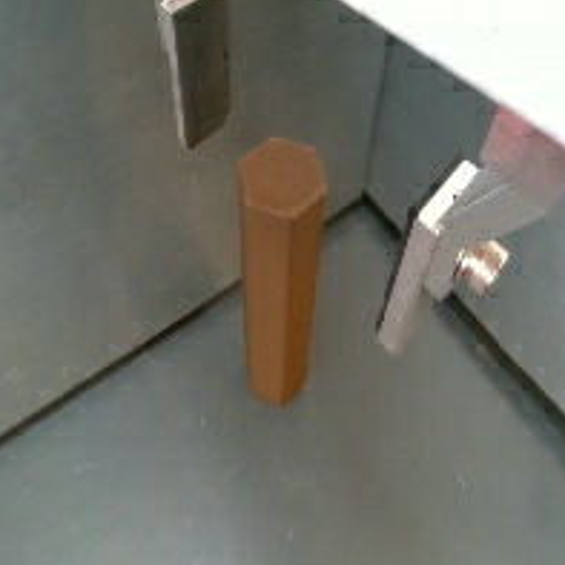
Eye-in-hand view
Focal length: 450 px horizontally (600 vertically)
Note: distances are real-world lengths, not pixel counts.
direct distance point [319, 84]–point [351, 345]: 117 millimeters
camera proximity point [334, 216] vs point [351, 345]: point [351, 345]
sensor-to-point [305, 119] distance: 267 millimeters
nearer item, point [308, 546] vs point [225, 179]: point [308, 546]
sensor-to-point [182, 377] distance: 233 millimeters
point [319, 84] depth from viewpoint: 270 millimeters
